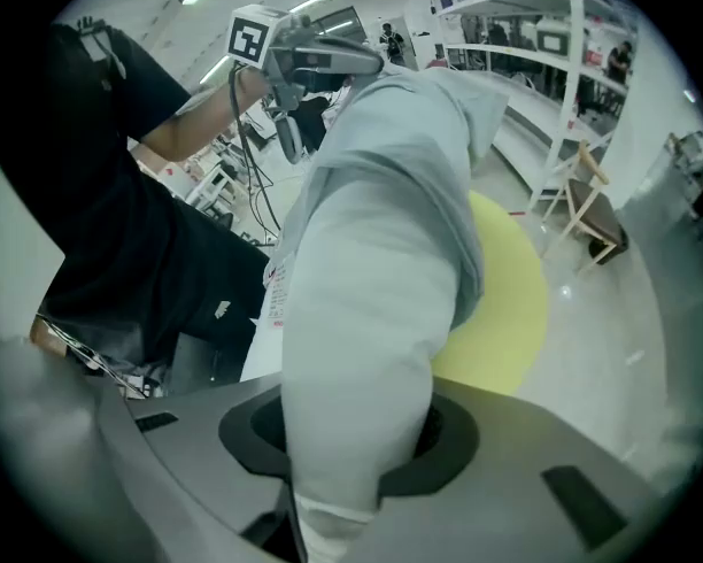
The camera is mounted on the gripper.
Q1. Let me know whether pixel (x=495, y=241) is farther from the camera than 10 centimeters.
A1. Yes

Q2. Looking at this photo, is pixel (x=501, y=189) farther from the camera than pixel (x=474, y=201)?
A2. Yes

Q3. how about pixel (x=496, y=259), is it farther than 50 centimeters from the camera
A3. No

